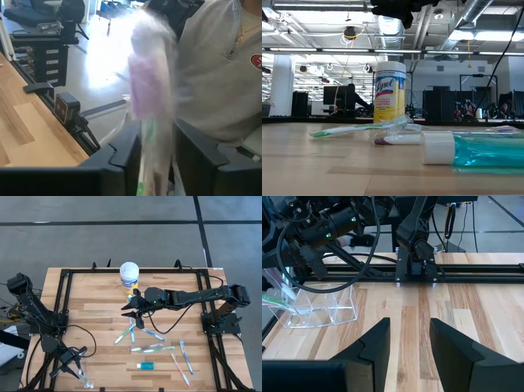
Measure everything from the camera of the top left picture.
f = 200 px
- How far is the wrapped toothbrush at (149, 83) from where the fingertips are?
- 27 mm
